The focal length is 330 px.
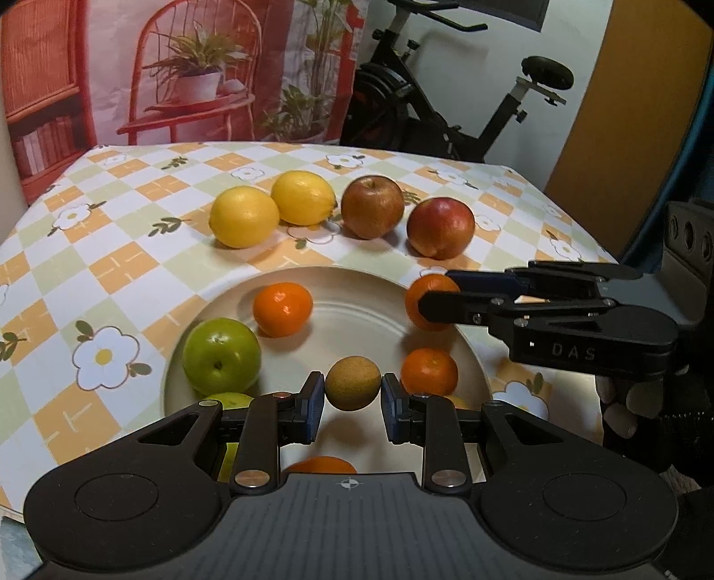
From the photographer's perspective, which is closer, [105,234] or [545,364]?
[545,364]

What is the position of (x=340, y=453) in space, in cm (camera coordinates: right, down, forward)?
(-0.6, 8.5, 17.5)

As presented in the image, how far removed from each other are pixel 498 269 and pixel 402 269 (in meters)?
0.118

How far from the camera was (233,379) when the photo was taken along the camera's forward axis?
163mm

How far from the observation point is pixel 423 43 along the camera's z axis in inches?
48.02

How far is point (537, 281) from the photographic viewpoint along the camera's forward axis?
7.75 inches

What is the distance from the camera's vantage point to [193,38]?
58.3 centimetres

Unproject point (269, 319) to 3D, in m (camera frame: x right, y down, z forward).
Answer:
(-0.051, 0.011, 0.203)

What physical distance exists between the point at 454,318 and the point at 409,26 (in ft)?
5.564

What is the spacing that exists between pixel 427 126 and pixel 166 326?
4.241 feet

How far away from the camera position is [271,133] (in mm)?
1041

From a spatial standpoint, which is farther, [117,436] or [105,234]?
[105,234]

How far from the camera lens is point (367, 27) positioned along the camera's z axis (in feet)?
3.558

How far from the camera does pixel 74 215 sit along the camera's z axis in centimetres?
28.6

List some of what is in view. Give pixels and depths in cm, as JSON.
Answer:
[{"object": "exercise bike", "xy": [418, 94], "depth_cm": 116.6}, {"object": "small brown round fruit", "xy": [353, 383], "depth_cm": 14.5}, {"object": "green apple", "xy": [222, 355], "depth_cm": 16.0}, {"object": "cream plate", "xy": [357, 312], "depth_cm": 25.2}]

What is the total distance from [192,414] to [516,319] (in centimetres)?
14.1

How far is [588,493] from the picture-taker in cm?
4.5

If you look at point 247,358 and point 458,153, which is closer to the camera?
point 247,358
